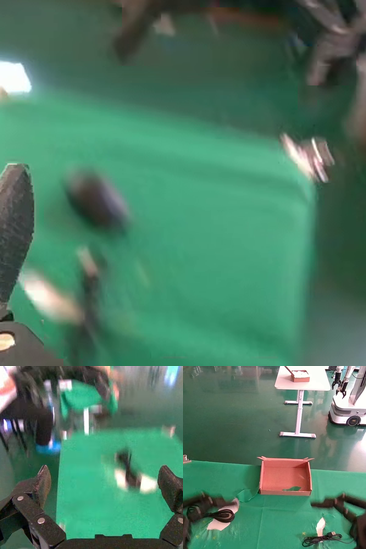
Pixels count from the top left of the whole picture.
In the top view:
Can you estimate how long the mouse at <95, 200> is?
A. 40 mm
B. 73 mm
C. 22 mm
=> B.
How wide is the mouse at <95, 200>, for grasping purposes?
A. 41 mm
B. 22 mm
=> A.
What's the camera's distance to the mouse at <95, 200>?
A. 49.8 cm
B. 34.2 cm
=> A.
